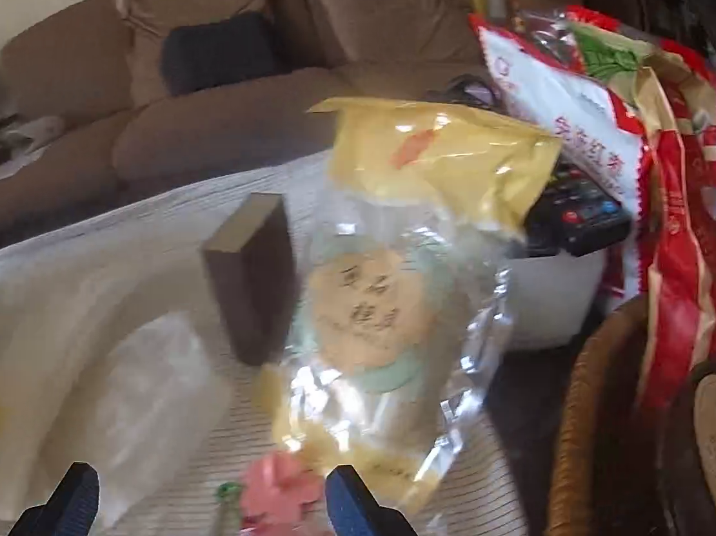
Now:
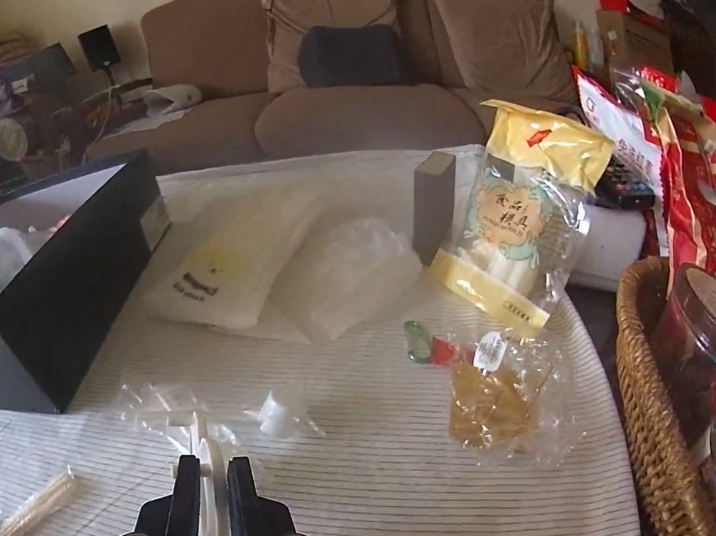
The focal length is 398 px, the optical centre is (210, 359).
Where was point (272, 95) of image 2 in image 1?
[133, 113]
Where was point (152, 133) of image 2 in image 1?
[10, 180]
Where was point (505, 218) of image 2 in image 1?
[359, 314]
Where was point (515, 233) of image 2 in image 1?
[377, 345]
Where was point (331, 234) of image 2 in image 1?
[118, 350]
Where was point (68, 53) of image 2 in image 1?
out of view
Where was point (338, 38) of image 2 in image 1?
[201, 35]
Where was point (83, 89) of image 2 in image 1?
out of view
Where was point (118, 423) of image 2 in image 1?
out of view
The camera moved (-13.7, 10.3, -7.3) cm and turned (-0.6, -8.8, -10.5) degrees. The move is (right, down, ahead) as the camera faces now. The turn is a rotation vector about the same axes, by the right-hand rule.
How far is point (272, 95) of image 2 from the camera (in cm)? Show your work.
Same point in image 1: (133, 113)
Lens distortion: too large to triangulate
Estimated depth ≈ 117.7 cm
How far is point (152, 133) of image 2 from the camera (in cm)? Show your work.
Same point in image 1: (10, 180)
Lens distortion: too large to triangulate
Estimated depth ≈ 106.9 cm
